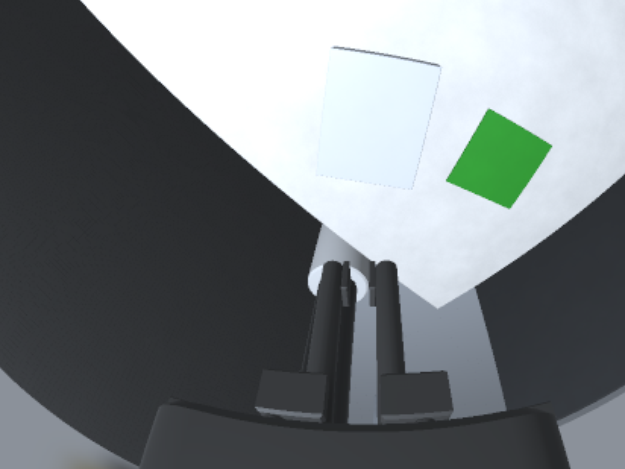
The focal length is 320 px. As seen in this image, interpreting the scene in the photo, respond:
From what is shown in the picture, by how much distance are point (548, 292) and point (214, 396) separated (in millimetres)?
676

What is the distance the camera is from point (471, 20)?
9.18 inches

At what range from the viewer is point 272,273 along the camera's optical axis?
0.813 metres

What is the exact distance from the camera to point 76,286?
18.22 inches

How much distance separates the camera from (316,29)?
10.81 inches

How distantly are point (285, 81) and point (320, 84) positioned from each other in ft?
0.128

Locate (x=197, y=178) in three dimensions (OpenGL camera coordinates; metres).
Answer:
(-0.311, 0.139, -0.813)

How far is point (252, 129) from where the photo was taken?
35.8 centimetres

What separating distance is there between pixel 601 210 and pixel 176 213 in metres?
0.954

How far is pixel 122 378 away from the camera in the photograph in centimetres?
43.9

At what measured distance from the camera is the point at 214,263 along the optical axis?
0.712 meters

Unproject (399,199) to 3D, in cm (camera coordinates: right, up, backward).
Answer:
(10.6, 4.2, -37.7)

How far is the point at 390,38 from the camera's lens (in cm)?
26.5
